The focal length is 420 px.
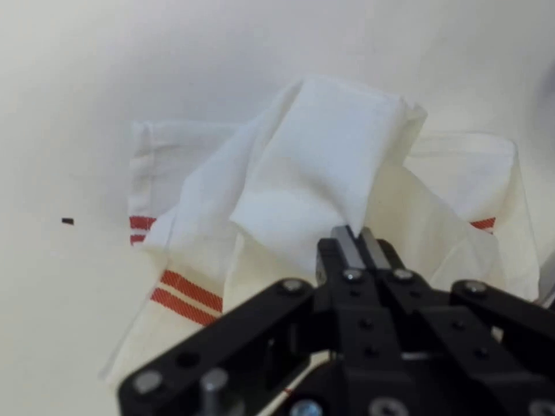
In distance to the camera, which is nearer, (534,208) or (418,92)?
(418,92)

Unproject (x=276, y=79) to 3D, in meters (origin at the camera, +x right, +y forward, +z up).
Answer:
(-0.001, 0.279, 0.085)

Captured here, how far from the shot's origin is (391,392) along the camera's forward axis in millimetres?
75

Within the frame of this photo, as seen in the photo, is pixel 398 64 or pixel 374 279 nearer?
pixel 374 279

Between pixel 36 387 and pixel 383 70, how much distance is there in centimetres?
32.9

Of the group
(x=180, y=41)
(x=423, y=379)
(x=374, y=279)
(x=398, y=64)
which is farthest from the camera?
(x=398, y=64)

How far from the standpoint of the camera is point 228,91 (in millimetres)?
275

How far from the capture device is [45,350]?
11.59 inches

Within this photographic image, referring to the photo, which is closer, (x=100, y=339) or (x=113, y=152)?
(x=113, y=152)

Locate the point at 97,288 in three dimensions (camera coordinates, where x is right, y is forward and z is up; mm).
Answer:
(-124, 290, -55)

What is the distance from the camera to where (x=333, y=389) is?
87mm

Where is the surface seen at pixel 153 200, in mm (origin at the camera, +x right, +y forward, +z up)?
(-83, 282, 5)

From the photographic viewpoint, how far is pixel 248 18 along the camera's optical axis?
26.7 centimetres

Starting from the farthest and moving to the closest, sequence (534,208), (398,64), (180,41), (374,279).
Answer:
(534,208), (398,64), (180,41), (374,279)

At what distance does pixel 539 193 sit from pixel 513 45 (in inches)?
4.56

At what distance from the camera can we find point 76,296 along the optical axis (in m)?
0.29

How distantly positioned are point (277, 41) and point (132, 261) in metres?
0.18

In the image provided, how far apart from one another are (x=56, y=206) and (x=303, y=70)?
0.603ft

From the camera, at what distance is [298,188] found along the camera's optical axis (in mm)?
177

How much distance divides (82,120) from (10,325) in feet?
0.49

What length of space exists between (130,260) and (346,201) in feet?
0.60

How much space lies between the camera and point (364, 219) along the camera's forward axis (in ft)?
0.53

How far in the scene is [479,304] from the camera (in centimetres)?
11.5
